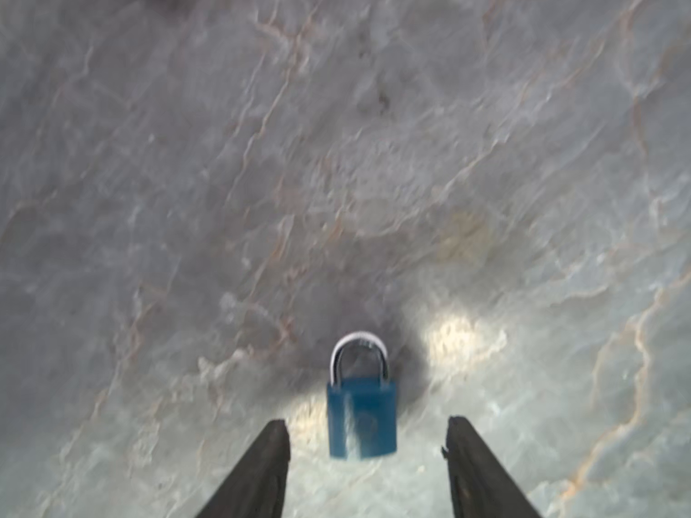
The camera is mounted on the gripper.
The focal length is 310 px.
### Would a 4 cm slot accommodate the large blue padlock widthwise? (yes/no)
yes

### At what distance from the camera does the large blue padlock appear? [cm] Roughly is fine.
11

